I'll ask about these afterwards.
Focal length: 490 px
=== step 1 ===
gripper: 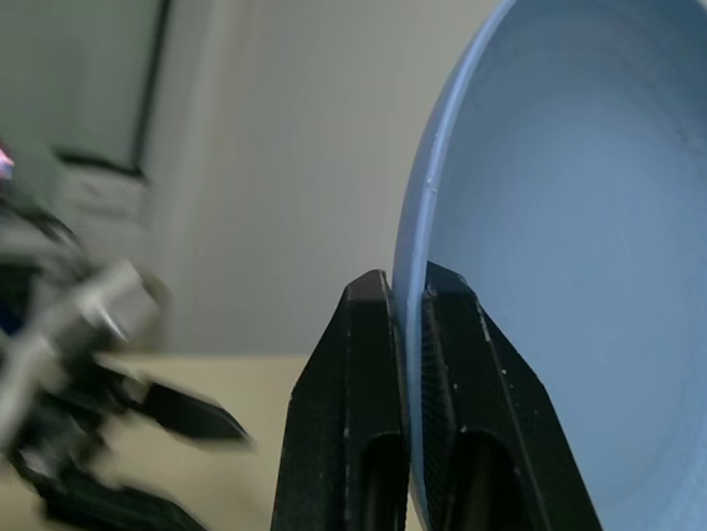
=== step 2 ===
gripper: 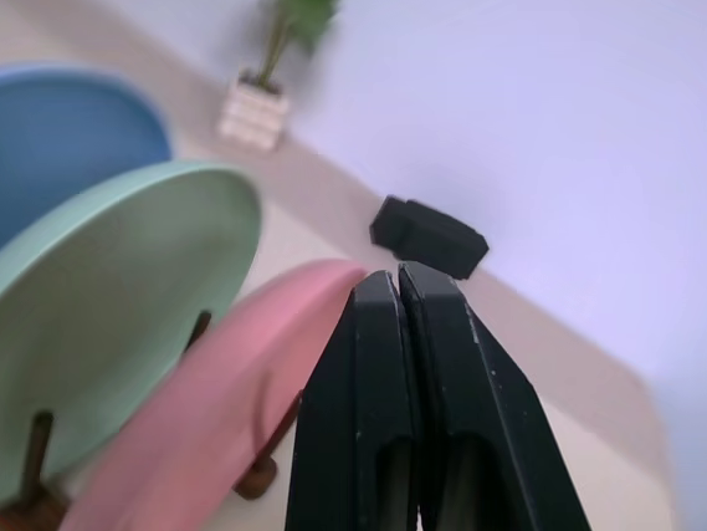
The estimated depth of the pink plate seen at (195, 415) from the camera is 0.140 m.
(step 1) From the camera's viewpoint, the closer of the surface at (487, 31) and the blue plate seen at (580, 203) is the surface at (487, 31).
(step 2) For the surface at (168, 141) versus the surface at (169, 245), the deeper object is the surface at (168, 141).
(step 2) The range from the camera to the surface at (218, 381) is 0.144 m.
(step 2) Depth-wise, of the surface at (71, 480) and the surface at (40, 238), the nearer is the surface at (40, 238).
